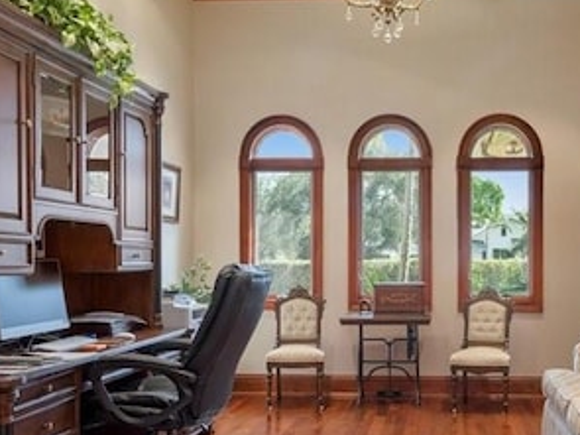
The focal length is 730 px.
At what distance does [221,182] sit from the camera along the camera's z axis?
690cm

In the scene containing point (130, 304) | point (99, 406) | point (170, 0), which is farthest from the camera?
point (170, 0)

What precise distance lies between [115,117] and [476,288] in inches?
141

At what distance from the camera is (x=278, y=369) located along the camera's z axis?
20.2 feet

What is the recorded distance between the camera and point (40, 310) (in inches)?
156

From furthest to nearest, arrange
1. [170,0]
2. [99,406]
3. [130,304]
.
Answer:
[170,0]
[130,304]
[99,406]

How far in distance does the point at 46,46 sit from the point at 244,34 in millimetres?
3535

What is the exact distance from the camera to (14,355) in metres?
3.52

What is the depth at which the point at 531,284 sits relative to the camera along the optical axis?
20.7 feet

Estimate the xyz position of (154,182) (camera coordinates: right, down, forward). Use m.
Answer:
(-0.83, -0.23, 4.85)

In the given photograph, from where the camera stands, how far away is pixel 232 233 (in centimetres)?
687

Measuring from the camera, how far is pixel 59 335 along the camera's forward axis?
4.19m

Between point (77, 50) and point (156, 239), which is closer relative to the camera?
point (77, 50)

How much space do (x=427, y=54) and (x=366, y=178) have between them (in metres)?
1.24

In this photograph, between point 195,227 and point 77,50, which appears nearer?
point 77,50

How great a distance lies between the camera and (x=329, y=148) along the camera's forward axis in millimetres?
6678

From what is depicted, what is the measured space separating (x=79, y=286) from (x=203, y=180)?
2382 mm

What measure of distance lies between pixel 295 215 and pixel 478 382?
2.23 meters

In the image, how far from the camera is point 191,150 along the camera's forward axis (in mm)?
6893

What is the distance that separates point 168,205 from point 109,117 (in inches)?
81.0

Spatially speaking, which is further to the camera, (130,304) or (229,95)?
(229,95)

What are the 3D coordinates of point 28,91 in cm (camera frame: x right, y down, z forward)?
(-110, -55, 340)

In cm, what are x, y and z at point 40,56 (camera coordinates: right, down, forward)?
(-108, -72, 350)
